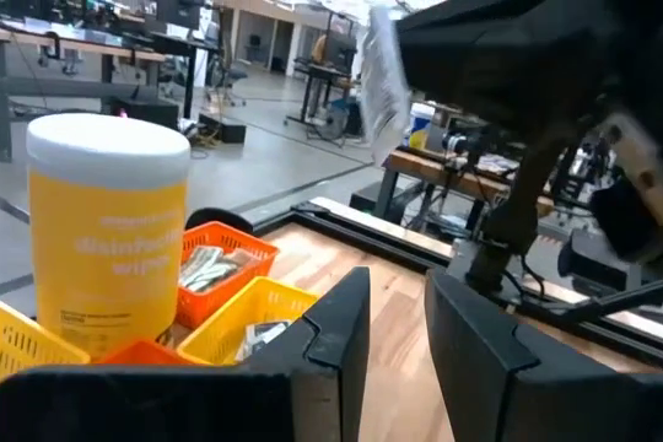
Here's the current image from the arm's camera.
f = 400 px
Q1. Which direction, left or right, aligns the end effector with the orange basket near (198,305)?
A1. Left.

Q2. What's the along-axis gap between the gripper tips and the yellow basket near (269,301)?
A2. 0.303 metres.

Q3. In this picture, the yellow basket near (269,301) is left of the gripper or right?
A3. Left.

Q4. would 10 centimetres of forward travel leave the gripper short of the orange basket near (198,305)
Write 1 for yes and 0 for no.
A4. 1

